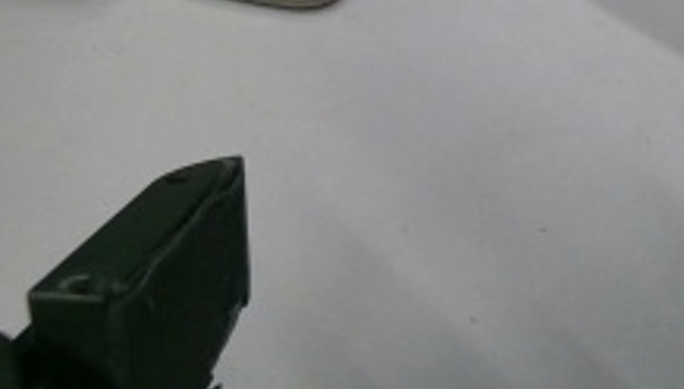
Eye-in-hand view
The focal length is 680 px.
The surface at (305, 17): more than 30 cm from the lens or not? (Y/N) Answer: N
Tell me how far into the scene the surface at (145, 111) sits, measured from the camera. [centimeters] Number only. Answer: 17.6
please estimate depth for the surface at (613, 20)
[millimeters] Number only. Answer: 172
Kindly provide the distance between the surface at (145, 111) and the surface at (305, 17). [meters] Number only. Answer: 0.049
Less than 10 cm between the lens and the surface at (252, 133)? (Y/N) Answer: N
